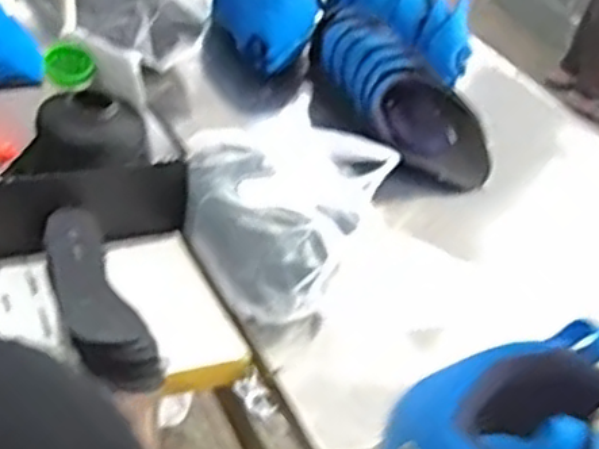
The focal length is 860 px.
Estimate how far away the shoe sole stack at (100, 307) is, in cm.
97.9
